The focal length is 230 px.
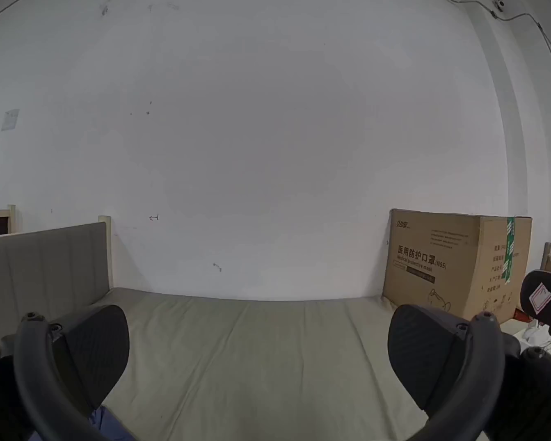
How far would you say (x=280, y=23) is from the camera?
104.5 centimetres

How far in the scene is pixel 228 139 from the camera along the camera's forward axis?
42.62 inches

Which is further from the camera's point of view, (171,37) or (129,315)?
(171,37)

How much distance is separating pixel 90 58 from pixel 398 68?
2.000 meters

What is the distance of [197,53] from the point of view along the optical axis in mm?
1010

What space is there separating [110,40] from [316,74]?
1.335 meters

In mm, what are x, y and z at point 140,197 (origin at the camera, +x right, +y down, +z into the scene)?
(-685, -108, 1048)

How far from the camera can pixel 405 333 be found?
0.076m

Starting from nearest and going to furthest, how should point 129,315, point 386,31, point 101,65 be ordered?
1. point 129,315
2. point 101,65
3. point 386,31

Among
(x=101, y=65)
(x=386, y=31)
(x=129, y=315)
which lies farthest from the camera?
(x=386, y=31)

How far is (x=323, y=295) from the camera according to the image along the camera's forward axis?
121.3 centimetres

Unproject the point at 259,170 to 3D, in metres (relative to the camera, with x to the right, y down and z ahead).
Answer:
(-0.077, -0.242, 1.116)

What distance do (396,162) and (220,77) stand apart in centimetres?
108.8

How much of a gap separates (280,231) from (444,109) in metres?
1.396

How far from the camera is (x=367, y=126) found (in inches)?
45.86

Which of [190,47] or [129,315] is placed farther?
[190,47]

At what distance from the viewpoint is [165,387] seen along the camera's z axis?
47.2 cm

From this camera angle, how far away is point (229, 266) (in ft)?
3.728

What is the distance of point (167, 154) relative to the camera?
1.048 meters

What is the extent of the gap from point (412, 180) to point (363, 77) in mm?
667

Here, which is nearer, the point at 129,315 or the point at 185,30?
the point at 129,315

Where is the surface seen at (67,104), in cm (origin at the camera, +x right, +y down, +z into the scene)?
(-127.9, -68.8, 92.0)

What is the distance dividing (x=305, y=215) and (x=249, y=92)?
701mm
